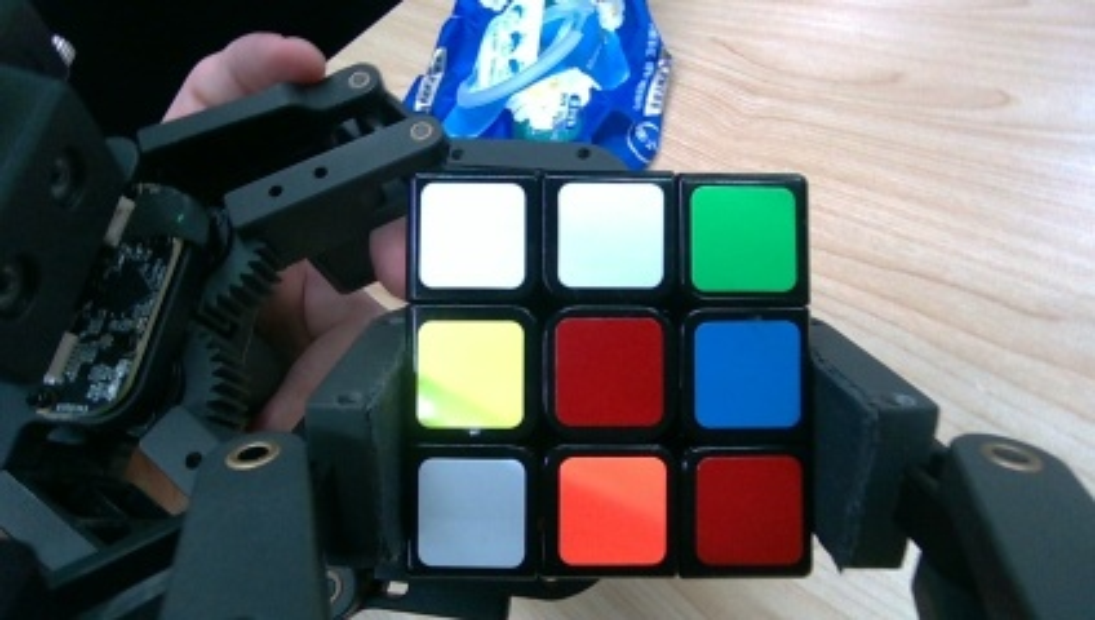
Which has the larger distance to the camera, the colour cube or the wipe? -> The wipe
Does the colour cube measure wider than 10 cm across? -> Nope
